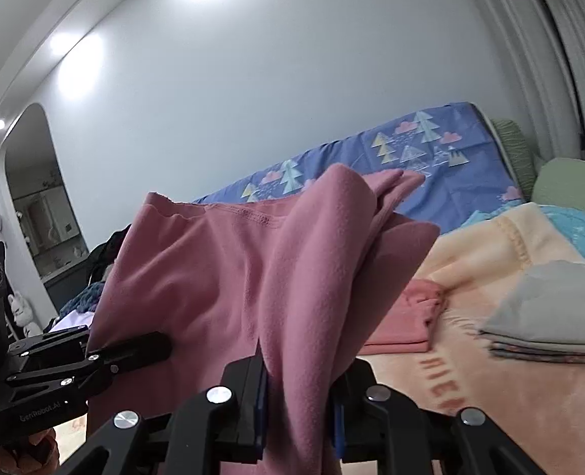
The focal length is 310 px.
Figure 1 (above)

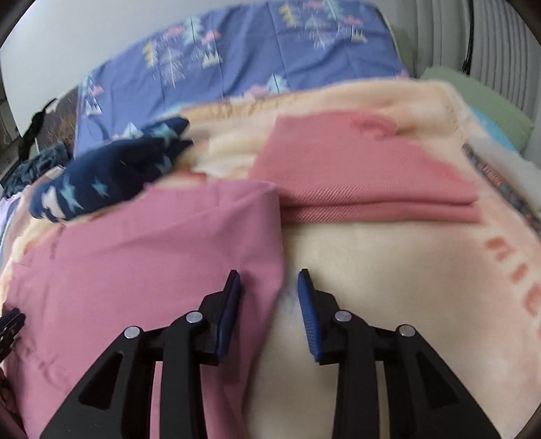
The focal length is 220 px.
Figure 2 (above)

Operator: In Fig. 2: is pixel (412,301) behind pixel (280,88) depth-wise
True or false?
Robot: false
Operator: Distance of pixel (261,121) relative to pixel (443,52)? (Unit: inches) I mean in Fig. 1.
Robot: Roughly 37.1 in.
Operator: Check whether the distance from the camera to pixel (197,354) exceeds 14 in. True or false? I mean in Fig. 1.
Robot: false
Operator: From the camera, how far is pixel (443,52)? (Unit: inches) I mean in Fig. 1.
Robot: It's 44.5 in away.
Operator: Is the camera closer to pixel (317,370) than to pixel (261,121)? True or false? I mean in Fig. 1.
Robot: true
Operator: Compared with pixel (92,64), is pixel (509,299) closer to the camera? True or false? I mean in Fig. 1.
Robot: true
